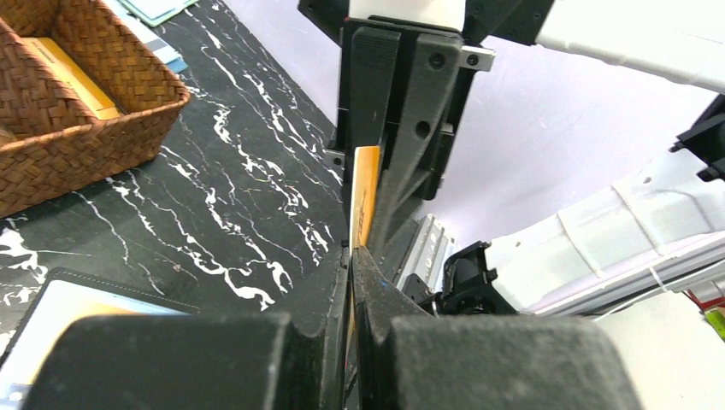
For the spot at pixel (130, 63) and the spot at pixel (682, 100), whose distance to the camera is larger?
the spot at pixel (682, 100)
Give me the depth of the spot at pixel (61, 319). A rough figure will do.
228 mm
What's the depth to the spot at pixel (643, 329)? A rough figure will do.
1974 mm
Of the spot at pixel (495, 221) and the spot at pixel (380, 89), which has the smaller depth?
the spot at pixel (380, 89)
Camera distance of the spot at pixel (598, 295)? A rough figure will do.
643 mm
